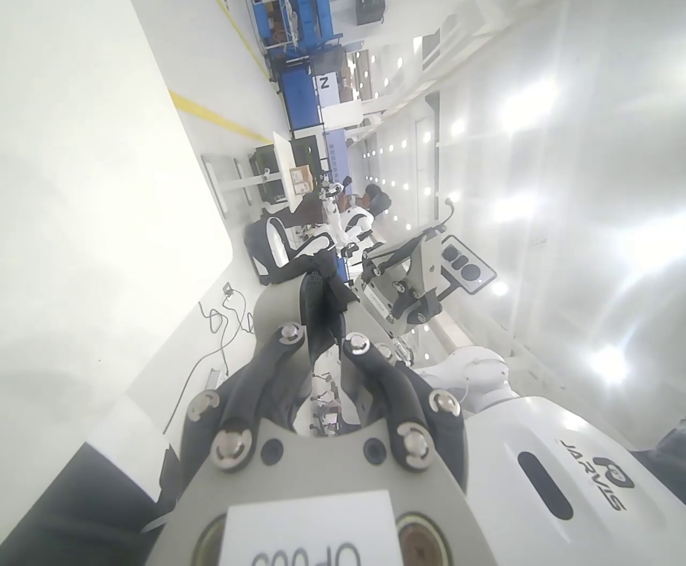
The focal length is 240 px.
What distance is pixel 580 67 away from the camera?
3138 mm

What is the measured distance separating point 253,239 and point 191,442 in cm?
253.1

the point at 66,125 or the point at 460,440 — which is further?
the point at 66,125

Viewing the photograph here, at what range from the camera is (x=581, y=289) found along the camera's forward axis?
3.505 meters

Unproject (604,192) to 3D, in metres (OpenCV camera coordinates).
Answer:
(3.565, -1.146, 3.092)

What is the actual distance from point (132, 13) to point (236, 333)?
1.797 m

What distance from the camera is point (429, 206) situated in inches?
257.21

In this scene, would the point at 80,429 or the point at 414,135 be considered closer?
the point at 80,429

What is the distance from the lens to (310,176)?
7.661 ft

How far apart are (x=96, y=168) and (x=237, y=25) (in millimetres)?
4958

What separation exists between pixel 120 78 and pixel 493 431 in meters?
0.795

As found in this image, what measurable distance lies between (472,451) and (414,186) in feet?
25.045

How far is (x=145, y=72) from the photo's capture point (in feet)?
1.387

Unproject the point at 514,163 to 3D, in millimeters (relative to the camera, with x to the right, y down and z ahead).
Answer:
(3200, -2046, 4142)

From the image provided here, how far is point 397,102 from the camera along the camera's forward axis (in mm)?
6326

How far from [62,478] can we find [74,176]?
56.0 cm

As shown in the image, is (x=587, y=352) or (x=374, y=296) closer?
(x=374, y=296)

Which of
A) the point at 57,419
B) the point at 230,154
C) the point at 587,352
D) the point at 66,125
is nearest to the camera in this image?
the point at 57,419

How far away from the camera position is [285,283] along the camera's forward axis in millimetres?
117

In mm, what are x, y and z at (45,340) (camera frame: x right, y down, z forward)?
(-261, 54, 219)

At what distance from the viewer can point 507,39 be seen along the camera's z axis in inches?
155.90

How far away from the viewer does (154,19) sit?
1600mm

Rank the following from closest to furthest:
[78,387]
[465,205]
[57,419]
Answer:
[57,419] < [78,387] < [465,205]
